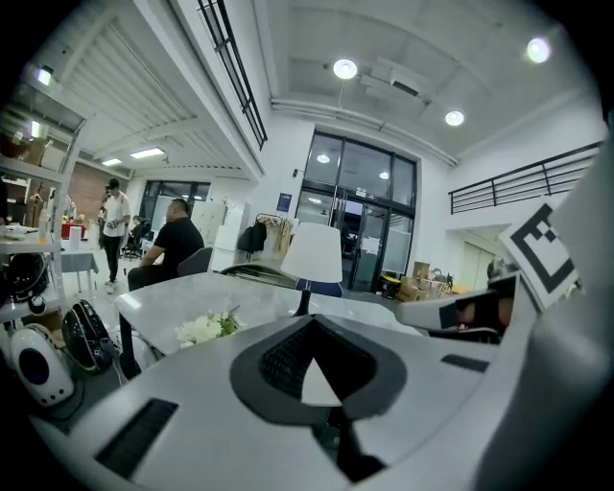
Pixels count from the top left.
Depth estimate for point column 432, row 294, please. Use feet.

About 10.3 ft from the camera.

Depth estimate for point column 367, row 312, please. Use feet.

About 2.3 ft from the camera.

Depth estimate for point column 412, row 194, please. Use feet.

About 13.0 ft from the camera.

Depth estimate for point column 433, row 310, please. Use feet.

About 0.3 ft from the camera.

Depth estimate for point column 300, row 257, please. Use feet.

About 1.4 ft from the camera.

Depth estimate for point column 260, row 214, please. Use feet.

About 10.6 ft from the camera.

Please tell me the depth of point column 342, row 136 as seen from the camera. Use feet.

The camera is 12.6 ft from point column 342, row 136.

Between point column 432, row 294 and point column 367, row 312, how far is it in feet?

I'd say 13.0 ft.

